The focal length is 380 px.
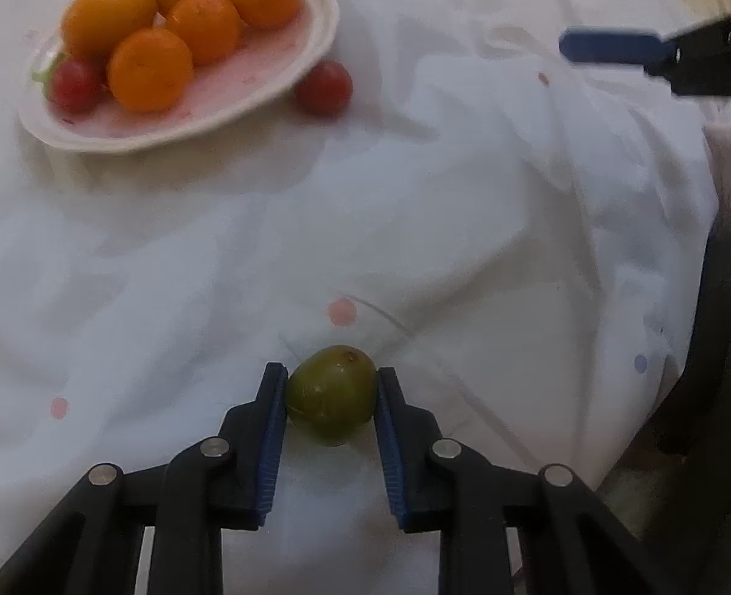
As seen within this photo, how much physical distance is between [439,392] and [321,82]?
0.150m

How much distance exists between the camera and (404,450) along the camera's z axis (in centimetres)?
8.3

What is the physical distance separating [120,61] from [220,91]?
58mm

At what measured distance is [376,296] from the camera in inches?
5.69

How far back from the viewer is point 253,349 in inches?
5.34

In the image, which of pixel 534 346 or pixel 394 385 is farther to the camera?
pixel 534 346

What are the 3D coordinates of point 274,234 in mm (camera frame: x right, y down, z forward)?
(-38, -27, 153)

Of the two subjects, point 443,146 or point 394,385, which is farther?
point 443,146

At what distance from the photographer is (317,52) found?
6.03 inches

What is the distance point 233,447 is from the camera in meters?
0.077

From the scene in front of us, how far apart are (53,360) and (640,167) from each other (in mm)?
345

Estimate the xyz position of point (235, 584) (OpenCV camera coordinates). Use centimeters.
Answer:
(-4.6, 11.0, 10.6)

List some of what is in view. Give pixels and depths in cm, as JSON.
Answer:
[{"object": "white oval plate", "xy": [83, 141], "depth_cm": 12.5}, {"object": "red fruit", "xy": [75, 84], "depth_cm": 12.9}, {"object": "small green fruit", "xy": [333, 394], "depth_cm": 10.7}]

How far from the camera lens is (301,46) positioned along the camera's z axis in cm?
16.5

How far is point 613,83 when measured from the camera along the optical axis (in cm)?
22.1

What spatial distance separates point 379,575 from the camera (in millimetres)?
118

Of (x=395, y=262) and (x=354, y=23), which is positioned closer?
(x=395, y=262)

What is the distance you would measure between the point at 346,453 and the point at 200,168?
5.42 inches
